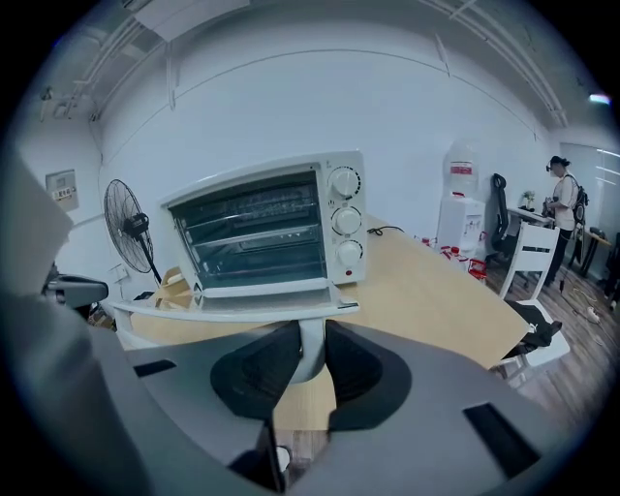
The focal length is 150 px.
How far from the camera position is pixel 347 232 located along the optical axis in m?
0.25

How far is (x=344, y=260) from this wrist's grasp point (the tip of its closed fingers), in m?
0.18

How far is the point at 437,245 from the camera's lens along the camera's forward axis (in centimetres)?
110.2

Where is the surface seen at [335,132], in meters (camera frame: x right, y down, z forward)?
(0.173, -0.838, 0.892)

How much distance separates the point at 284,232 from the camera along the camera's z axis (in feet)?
0.98

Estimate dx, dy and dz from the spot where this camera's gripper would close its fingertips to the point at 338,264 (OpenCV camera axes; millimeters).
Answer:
(59, -20, 175)

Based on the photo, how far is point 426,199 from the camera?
1060 mm

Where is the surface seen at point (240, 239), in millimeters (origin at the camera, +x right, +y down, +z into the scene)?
(-153, -18, 297)

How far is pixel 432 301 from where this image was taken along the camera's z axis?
23.4 cm

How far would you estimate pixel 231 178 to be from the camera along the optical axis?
0.703 feet

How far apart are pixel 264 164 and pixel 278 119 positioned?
104.8cm

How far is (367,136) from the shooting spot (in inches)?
35.13

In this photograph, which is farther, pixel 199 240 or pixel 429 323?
pixel 199 240

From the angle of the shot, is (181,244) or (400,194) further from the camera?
(400,194)

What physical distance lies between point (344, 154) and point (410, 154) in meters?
1.19

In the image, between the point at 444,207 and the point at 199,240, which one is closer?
the point at 199,240

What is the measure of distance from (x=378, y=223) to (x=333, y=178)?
612mm

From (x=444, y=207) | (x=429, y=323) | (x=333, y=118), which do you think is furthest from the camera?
(x=444, y=207)

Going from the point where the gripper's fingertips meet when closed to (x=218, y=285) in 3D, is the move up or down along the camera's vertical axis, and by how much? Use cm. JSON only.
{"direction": "down", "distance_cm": 4.3}

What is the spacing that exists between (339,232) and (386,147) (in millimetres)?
1120

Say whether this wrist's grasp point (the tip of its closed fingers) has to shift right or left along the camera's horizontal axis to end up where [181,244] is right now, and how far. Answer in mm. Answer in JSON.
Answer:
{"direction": "left", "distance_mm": 289}

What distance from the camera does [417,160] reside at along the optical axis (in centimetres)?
93.7

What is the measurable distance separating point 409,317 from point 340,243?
0.603 ft

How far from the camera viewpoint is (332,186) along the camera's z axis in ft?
0.73

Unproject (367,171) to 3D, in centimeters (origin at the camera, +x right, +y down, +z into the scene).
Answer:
(42.3, -57.7, 99.9)

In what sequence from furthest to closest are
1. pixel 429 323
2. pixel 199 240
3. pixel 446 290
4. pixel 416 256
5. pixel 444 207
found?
pixel 444 207 → pixel 416 256 → pixel 199 240 → pixel 446 290 → pixel 429 323

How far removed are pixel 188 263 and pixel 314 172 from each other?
34.3 centimetres
